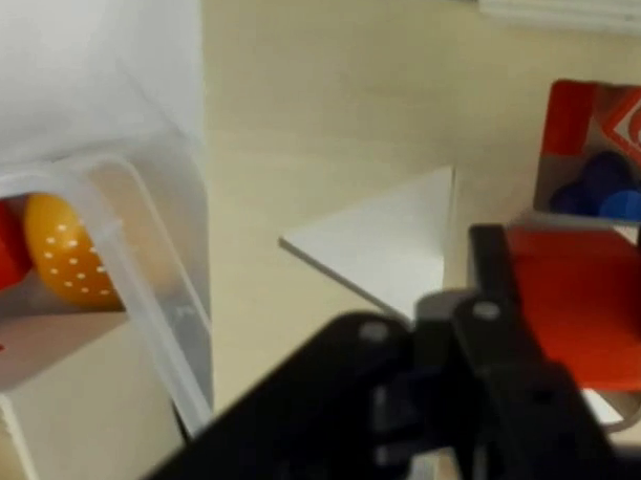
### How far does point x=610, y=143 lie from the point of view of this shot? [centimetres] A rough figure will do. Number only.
18

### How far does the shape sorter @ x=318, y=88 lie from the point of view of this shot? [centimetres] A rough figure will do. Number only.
18

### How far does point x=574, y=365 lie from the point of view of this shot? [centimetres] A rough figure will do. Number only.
15

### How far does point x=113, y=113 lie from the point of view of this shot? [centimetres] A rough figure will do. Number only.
33

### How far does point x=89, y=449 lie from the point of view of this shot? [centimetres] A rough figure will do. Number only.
29

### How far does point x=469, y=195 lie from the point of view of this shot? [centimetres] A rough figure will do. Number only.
18

